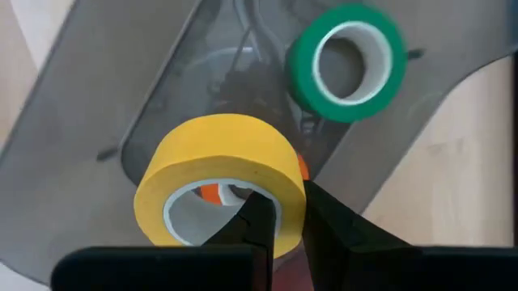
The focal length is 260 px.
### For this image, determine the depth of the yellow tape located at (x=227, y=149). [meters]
0.078 m

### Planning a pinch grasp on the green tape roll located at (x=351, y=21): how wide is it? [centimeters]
6.2 cm

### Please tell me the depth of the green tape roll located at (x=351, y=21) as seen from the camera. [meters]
0.135 m

